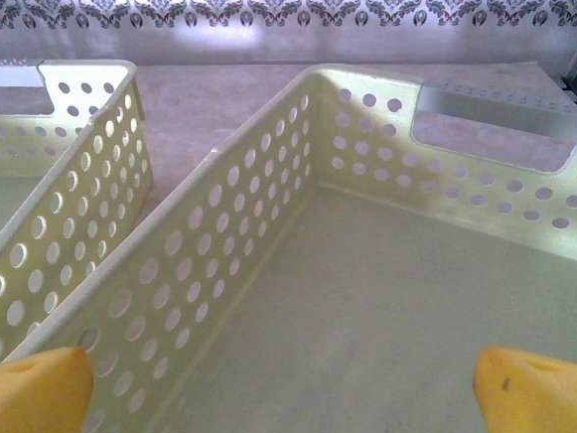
So how much further back is the yellow basket @ column 360, row 305 than the spot at pixel column 12, row 270, then? Give it in centimeters. Tell me briefly. Answer: 6.6 cm behind.
Looking at this photo, what's the depth of the spot at pixel column 408, row 201? Give it in centimeters. Tell me briefly. Answer: Roughly 25.2 cm.
what depth is the spot at pixel column 403, row 12 at
Give it in centimeters. Tell me briefly. Answer: The depth is 39.9 cm.
Would the spot at pixel column 420, row 186 be farther from the viewpoint than the spot at pixel column 494, row 69? Answer: No.
Report the depth value at the spot at pixel column 255, row 223. Give it in centimeters. Tell me briefly. Answer: About 20.7 cm from the camera.
